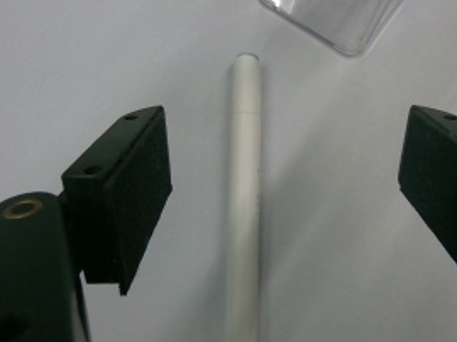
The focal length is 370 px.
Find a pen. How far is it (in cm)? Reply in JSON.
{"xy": [244, 198], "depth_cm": 15.4}
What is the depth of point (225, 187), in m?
0.165
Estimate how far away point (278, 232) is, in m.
0.160
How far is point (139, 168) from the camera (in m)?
0.085
